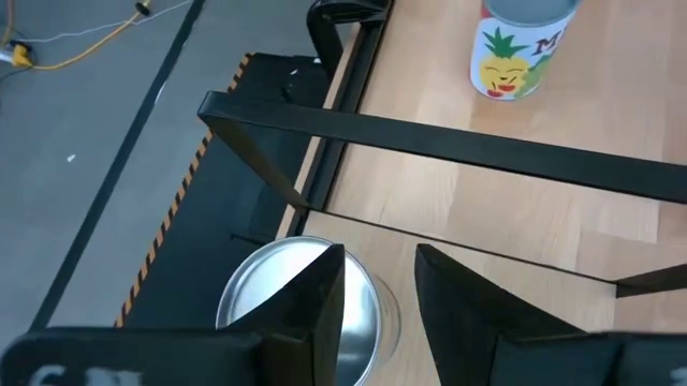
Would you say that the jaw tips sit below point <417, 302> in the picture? No.
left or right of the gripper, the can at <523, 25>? Right for the can at <523, 25>.
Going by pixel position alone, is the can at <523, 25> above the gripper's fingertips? Yes.
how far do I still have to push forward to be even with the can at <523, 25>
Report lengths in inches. 6in forward.
